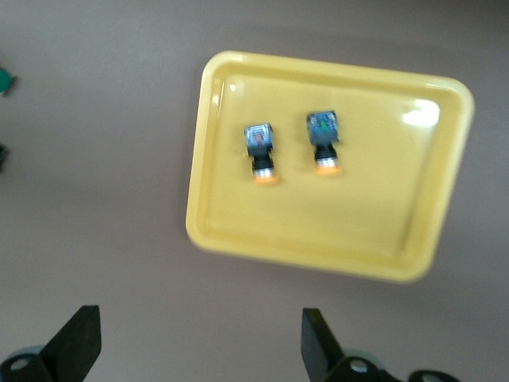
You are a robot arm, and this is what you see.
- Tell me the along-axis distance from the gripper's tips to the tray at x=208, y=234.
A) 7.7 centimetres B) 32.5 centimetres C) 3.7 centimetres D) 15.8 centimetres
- B) 32.5 centimetres
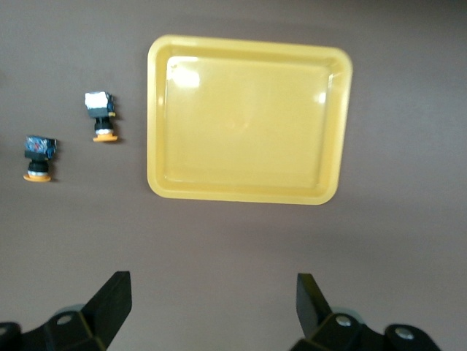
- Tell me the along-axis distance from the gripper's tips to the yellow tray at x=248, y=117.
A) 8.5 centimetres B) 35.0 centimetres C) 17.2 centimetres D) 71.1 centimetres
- B) 35.0 centimetres
